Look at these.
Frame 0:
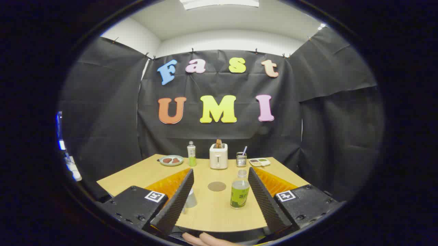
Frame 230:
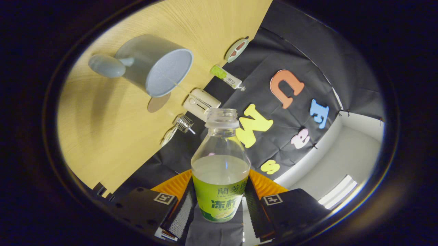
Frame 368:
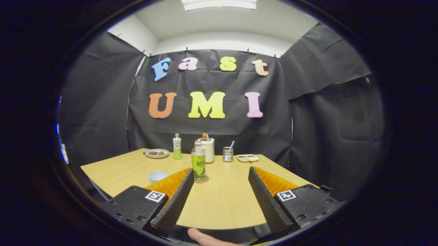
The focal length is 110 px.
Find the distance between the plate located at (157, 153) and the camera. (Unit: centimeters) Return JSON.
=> {"estimate_cm": 71.3}
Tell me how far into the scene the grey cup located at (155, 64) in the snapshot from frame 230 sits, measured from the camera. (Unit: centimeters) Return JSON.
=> {"estimate_cm": 7.9}
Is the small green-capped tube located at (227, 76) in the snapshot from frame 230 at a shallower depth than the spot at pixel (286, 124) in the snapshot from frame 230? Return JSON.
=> {"estimate": true}
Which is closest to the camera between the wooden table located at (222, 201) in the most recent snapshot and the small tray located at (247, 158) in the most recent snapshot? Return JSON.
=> {"estimate": "wooden table"}
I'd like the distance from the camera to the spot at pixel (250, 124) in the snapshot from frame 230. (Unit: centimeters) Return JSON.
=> {"estimate_cm": 86.0}
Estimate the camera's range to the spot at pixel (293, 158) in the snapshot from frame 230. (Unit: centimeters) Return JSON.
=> {"estimate_cm": 101.3}
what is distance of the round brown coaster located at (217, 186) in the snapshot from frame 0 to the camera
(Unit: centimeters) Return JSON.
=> {"estimate_cm": 46.9}
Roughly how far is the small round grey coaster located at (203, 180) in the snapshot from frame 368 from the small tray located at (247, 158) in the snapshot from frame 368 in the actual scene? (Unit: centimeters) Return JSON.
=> {"estimate_cm": 43.4}
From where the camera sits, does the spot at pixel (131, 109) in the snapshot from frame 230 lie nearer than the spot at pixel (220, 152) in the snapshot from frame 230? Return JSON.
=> {"estimate": false}
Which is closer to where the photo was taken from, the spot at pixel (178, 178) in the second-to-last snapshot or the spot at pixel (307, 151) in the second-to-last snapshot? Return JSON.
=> {"estimate": "spot at pixel (178, 178) in the second-to-last snapshot"}
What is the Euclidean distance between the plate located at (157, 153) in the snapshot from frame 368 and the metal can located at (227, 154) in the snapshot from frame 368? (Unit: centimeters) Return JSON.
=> {"estimate_cm": 53.9}
